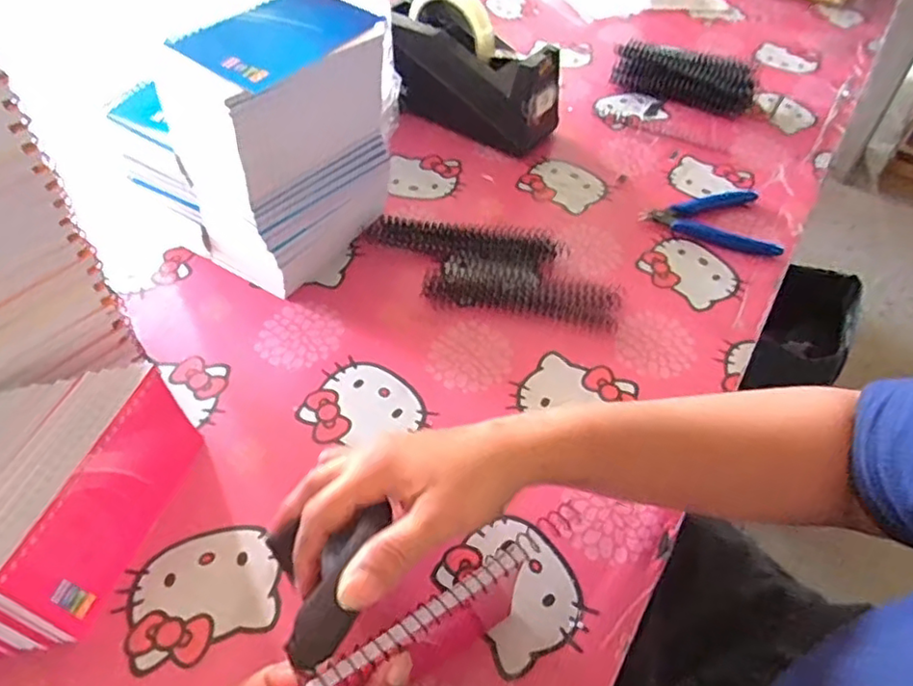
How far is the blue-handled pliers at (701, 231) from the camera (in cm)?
58.8
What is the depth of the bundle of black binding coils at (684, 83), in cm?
71.8
